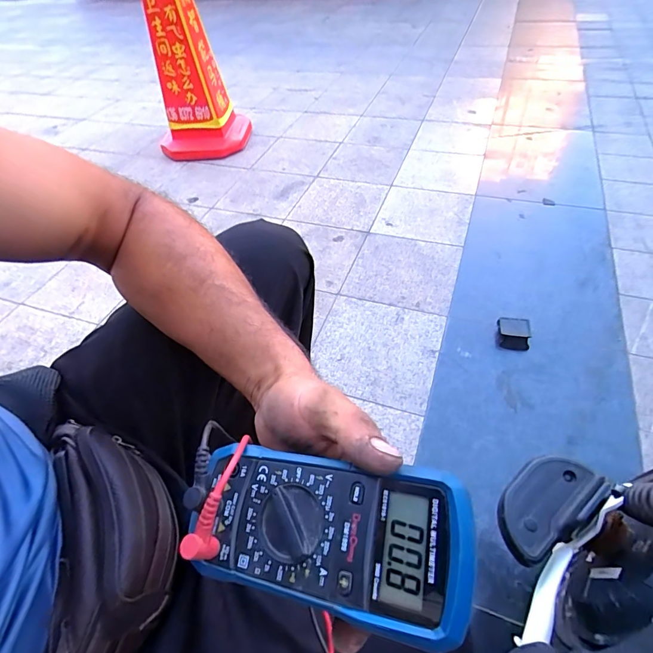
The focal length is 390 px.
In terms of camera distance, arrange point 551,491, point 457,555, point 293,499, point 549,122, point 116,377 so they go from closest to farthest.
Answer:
point 457,555, point 293,499, point 116,377, point 551,491, point 549,122

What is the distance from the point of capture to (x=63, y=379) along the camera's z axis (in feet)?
1.376

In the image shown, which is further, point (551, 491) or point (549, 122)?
point (549, 122)

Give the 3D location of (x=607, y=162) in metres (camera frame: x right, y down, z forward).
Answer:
(1.091, -0.637, 1.513)

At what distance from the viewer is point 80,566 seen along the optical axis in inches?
11.65

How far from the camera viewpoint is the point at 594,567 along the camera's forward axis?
0.493 m

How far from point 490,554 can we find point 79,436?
65.5cm

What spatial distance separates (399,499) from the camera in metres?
0.185

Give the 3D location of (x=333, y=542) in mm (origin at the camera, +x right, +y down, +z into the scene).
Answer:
(3, 102, 183)

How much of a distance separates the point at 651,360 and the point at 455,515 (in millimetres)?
991

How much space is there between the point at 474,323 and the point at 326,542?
898 mm

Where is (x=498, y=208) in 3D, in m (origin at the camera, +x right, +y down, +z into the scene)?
(0.592, -0.406, 1.339)

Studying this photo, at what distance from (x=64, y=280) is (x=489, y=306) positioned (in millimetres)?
1280

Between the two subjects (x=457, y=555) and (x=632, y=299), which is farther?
(x=632, y=299)

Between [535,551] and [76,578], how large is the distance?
1.569 feet

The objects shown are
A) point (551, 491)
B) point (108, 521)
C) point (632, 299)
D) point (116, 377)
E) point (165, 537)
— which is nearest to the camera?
point (108, 521)

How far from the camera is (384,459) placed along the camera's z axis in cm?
17.7

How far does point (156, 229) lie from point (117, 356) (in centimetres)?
17.2

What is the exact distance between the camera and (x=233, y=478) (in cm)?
20.9

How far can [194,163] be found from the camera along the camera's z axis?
1695 millimetres

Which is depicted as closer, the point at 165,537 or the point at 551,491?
the point at 165,537

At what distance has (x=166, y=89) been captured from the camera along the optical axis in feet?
5.040

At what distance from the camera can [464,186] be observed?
142.8cm
